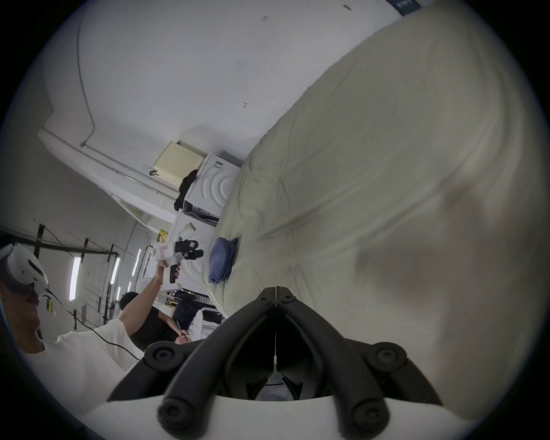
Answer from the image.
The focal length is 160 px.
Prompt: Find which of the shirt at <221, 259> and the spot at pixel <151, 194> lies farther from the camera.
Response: The spot at pixel <151, 194>.

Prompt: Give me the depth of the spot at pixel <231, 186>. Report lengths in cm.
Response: 147.2 cm.

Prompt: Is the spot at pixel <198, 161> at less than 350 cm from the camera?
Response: Yep.

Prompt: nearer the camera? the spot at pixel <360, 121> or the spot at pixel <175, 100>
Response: The spot at pixel <360, 121>.

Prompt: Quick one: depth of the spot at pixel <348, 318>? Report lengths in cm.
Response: 14.2 cm.

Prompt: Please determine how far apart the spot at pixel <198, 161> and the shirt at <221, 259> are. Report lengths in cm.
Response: 144.7 cm.

